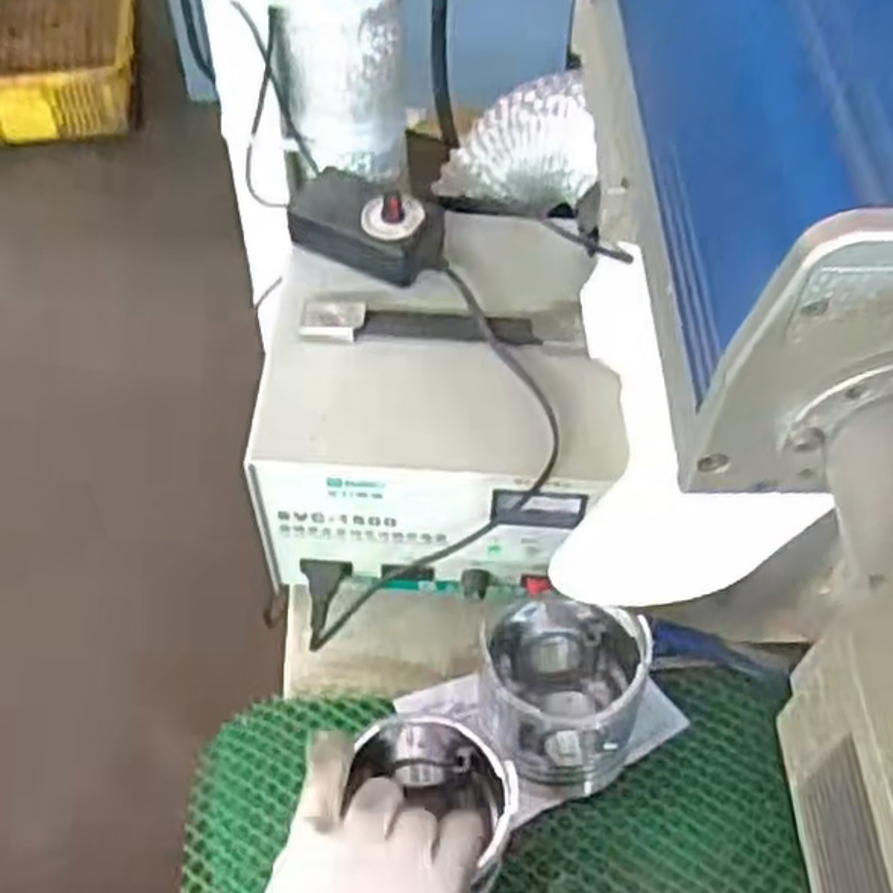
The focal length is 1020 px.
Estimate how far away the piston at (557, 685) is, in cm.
57.8
